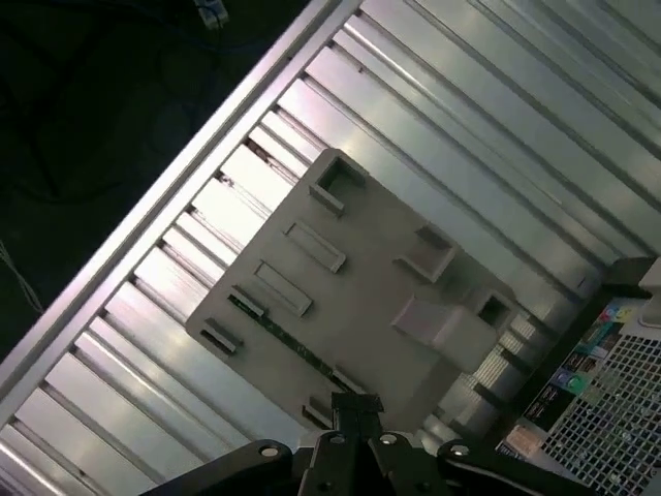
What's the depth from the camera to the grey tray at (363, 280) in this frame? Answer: ~0.36 metres
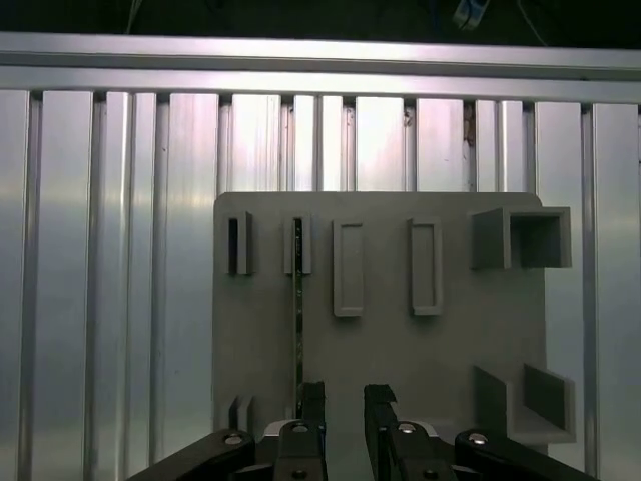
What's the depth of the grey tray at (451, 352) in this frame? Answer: ~0.24 metres
